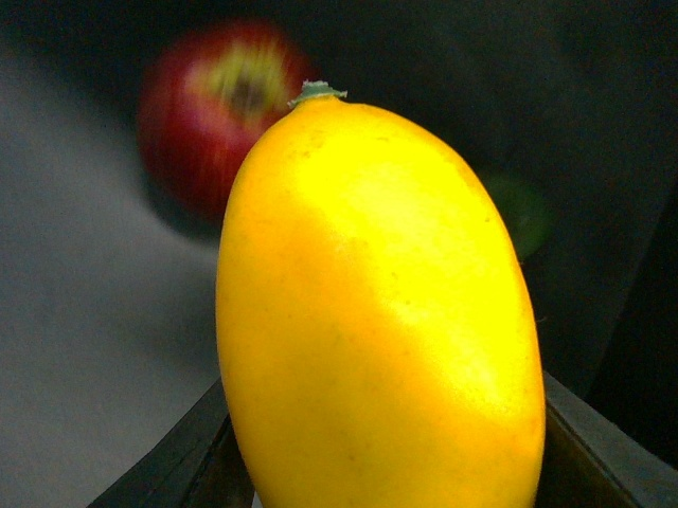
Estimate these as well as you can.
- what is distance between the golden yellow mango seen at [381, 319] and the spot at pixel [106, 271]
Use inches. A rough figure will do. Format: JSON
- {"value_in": 7}
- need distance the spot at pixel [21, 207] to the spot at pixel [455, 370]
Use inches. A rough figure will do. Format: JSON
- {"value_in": 8}
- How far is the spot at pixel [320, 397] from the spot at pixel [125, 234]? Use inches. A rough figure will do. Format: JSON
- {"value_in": 7}
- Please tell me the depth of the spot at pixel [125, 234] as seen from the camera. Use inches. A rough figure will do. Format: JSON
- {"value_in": 8}
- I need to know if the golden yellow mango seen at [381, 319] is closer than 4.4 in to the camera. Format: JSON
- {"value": true}
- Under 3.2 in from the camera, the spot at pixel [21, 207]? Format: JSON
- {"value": false}
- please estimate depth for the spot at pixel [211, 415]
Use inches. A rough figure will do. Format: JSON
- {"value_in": 3}
